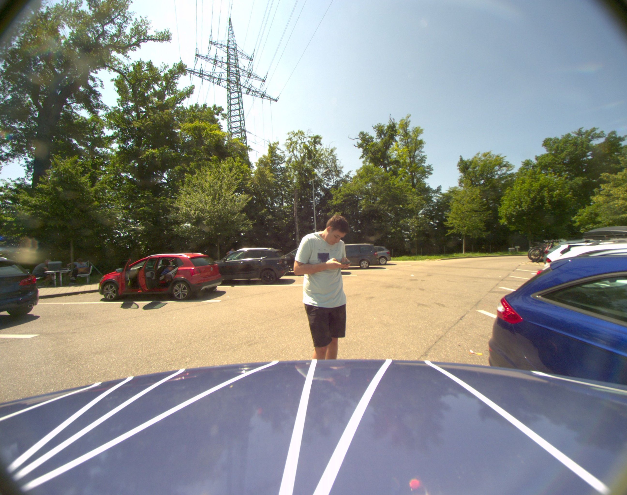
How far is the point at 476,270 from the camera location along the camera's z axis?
1295cm

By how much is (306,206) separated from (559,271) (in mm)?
27877

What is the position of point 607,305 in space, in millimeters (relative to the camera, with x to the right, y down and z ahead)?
(1684, 318, 1266)

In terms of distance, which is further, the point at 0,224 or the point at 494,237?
the point at 494,237

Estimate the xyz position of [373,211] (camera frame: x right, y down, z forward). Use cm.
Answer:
(792, -516, 2979)

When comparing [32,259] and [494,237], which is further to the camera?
[494,237]

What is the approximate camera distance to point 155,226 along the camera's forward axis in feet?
69.0

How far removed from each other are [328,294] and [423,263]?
19.0 metres

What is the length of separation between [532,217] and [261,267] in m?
30.6

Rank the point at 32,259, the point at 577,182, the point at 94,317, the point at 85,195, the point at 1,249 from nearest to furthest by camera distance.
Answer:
the point at 94,317 < the point at 85,195 < the point at 1,249 < the point at 32,259 < the point at 577,182

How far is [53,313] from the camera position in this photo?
21.1ft

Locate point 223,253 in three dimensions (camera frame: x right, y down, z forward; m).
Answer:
(-9.13, 0.35, 22.01)

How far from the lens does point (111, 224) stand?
44.1 ft

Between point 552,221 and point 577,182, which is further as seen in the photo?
point 577,182

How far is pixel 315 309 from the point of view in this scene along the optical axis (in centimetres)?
206

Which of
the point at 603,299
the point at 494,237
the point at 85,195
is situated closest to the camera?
the point at 603,299

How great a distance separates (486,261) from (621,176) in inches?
346

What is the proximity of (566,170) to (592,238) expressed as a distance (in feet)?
212

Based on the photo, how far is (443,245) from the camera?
35088mm

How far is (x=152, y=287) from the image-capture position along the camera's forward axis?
22.5 feet

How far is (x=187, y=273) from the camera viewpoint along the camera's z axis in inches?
270

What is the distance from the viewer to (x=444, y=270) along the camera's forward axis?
44.2 feet

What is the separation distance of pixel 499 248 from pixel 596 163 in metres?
29.7
